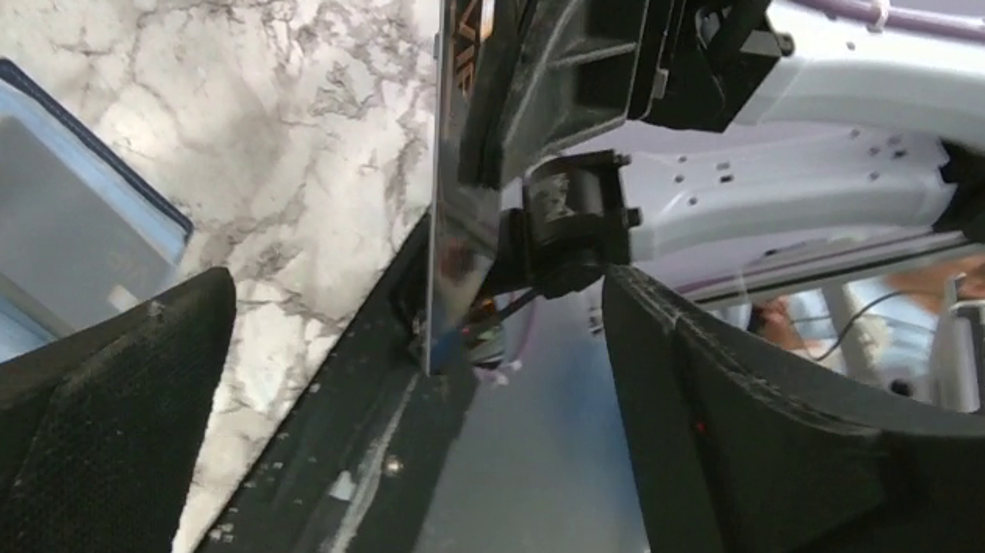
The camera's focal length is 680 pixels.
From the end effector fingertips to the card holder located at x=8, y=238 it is 6.3 in.
